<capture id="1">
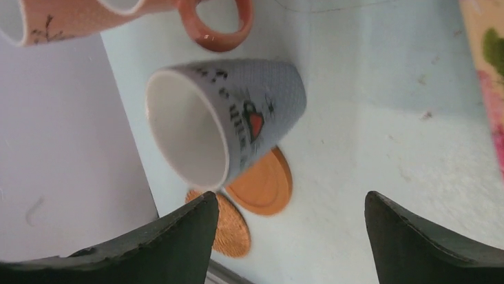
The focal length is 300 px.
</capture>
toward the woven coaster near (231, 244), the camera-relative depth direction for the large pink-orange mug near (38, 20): farther
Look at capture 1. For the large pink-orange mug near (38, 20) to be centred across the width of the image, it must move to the right.
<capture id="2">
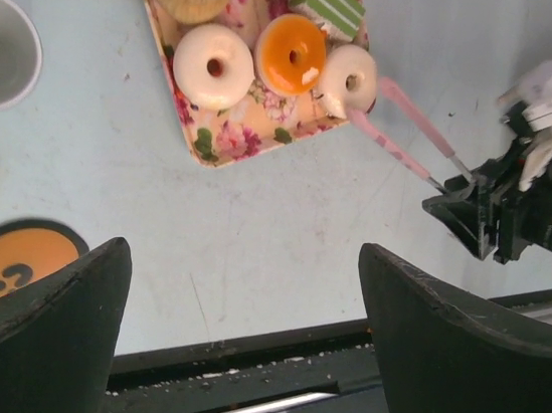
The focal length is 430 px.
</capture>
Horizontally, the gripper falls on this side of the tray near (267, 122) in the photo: left
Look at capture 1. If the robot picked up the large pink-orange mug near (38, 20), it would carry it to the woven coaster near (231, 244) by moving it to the right in the frame.
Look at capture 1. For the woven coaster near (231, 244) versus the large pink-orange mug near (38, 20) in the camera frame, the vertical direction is down.
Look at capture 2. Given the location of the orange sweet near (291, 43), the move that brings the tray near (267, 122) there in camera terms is 2 cm right, 6 cm up and 4 cm back.
